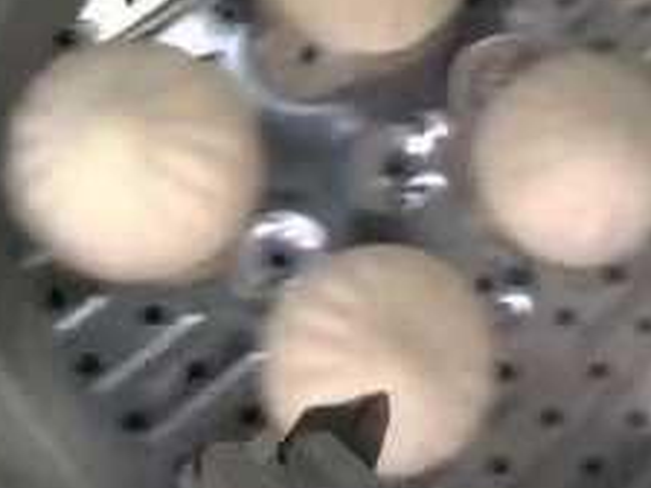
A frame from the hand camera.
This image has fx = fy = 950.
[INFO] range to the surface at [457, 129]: 13.7 inches
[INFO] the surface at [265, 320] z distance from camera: 13.4 inches
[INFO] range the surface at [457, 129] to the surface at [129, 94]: 4.6 inches
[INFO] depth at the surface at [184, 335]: 13.3 inches
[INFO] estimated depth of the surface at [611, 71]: 12.2 inches
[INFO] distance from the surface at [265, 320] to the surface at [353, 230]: 1.7 inches
